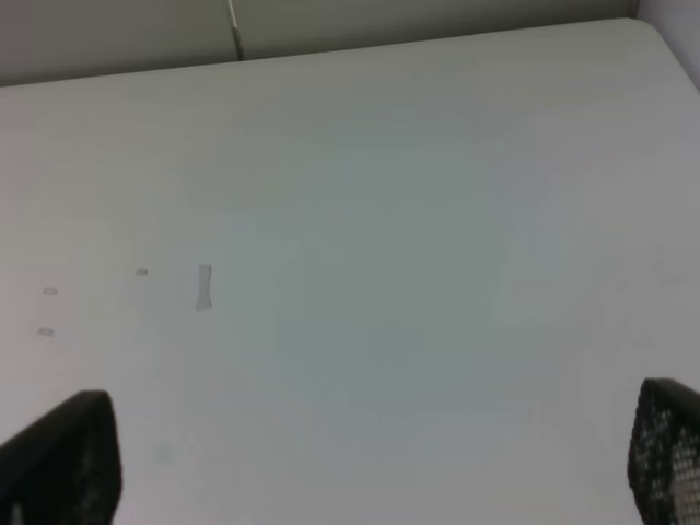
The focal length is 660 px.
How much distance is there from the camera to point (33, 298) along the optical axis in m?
0.449

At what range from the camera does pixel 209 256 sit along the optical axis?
46.0 cm

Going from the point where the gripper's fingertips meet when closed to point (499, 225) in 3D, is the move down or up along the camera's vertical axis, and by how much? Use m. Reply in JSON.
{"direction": "up", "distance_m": 0.059}

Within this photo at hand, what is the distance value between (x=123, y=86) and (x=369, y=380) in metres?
0.390

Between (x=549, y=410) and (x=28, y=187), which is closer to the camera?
(x=549, y=410)

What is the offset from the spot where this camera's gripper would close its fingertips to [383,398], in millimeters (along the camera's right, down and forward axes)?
(15, 44, 254)

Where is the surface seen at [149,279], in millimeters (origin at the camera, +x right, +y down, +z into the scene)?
(-135, 9, 451)

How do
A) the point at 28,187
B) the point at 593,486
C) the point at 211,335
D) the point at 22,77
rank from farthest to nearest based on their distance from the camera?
the point at 22,77 → the point at 28,187 → the point at 211,335 → the point at 593,486

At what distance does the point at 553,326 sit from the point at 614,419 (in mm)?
64

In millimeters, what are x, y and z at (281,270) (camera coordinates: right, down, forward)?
(-45, 3, 445)

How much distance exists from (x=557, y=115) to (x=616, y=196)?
0.317 feet

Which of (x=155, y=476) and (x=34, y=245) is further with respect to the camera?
(x=34, y=245)

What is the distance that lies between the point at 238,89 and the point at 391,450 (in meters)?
0.369

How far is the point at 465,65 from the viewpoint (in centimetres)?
58.0

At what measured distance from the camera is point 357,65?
1.957ft

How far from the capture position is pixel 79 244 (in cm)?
47.9

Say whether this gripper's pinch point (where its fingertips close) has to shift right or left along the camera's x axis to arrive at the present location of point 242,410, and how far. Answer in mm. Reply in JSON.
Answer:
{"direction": "left", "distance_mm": 65}

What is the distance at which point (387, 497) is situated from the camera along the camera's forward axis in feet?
1.107

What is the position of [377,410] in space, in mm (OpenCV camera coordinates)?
(17, 81, 370)

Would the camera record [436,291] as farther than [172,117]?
No

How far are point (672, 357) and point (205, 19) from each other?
46.6 cm

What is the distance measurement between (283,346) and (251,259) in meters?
0.078

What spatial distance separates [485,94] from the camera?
54.9cm

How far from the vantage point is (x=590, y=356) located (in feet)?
1.244

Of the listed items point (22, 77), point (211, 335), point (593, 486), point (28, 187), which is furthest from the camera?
point (22, 77)

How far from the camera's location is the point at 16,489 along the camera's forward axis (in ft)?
0.284

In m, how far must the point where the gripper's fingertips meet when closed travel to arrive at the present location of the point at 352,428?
0.251
